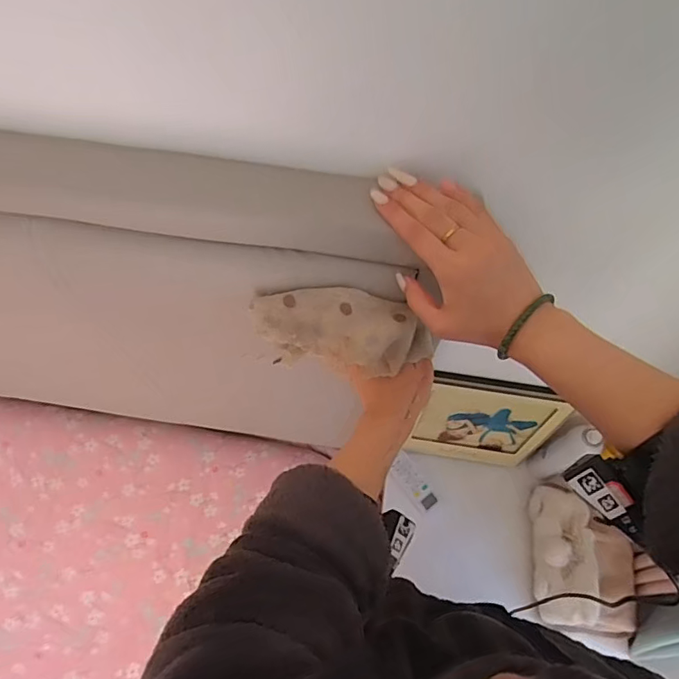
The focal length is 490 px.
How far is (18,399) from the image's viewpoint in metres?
1.015

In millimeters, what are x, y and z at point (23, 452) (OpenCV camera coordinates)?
(-628, 224, 978)

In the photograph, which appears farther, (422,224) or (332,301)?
(332,301)

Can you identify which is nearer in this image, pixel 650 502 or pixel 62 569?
pixel 650 502

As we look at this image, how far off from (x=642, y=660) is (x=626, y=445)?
741 mm

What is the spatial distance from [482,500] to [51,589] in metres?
0.813

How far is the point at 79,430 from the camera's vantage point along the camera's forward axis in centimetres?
100.3

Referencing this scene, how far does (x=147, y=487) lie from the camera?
95.4 cm

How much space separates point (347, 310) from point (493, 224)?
0.148 metres

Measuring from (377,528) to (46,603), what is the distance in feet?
2.638

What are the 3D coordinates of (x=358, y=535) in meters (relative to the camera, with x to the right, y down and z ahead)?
(0.014, 0.149, 0.374)

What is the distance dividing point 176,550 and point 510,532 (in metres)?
0.635

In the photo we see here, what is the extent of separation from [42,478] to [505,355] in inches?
37.11

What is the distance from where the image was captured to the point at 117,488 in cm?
95.2

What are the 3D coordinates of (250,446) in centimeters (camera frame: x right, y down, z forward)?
(-18.4, 22.1, 101.9)

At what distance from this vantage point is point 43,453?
0.978 meters

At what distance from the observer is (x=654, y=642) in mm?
811

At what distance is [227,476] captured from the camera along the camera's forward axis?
0.972m

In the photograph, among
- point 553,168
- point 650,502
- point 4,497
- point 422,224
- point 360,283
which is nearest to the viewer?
point 650,502

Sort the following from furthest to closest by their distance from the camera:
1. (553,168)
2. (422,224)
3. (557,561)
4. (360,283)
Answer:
(557,561)
(553,168)
(360,283)
(422,224)

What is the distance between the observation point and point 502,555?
0.944m

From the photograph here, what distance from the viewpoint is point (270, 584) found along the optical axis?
31.4 cm

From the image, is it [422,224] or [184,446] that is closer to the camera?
[422,224]
